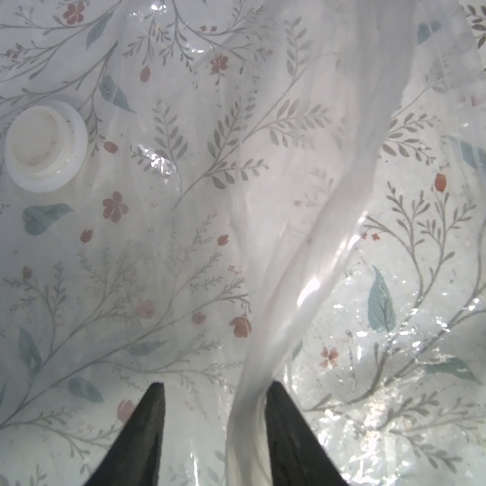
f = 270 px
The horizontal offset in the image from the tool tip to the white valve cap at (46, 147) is 10.2 centimetres left.
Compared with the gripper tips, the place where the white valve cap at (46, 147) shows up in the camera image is higher.
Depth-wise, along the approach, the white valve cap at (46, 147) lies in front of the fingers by 11.2 centimetres.
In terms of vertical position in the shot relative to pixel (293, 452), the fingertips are further up.
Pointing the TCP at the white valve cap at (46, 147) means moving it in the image up.
